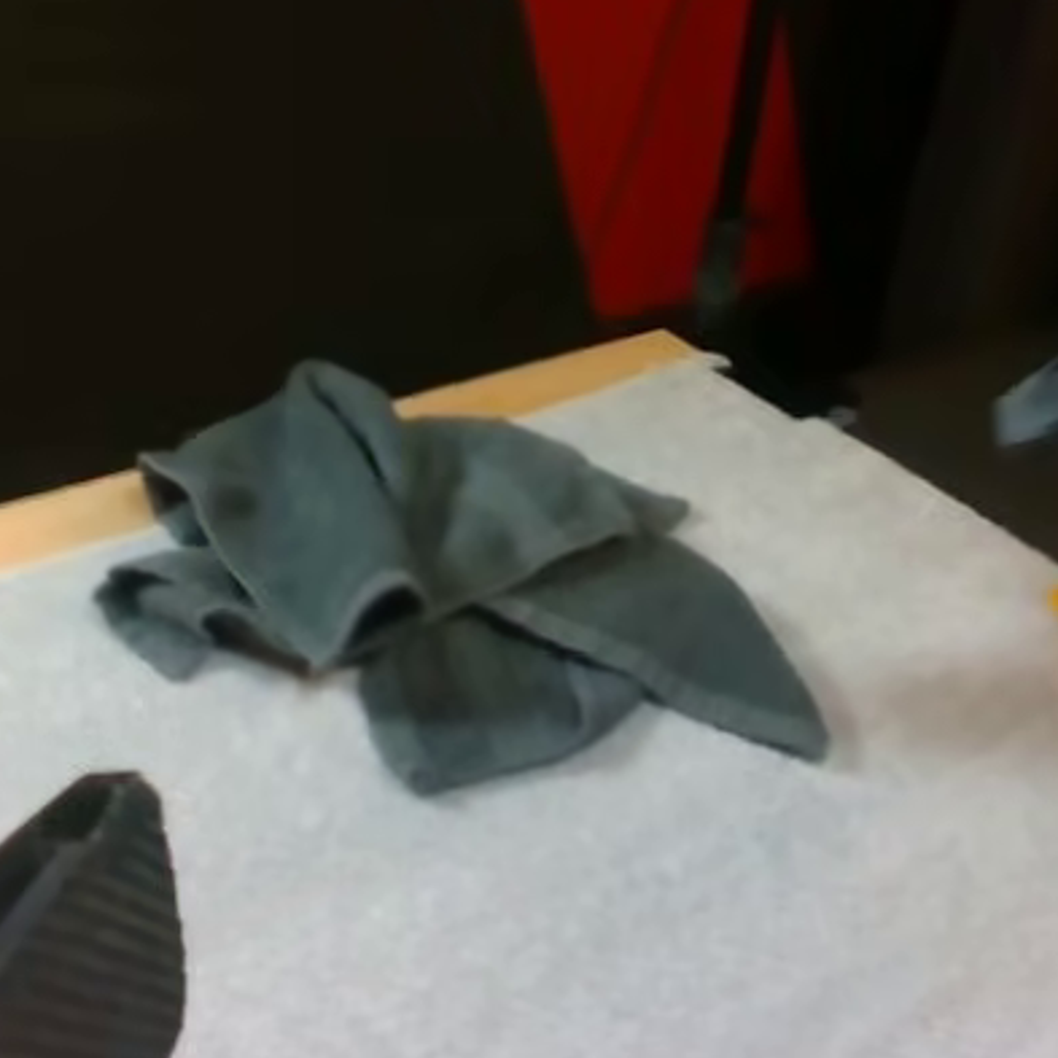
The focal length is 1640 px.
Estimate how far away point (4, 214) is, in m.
1.247
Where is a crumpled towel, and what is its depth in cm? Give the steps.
Position in the image: (448, 585)
Edge pixels: (140, 457), (781, 753)
Size in pixels = √((781 - 140)² + (753 - 457)²) = 706 px
True size ≈ 32.3 cm
Depth = focal length × true size / size in pixels = 1640 × 32.3 / 706 = 75.0 cm
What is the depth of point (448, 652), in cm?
68.8
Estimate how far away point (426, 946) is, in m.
0.567
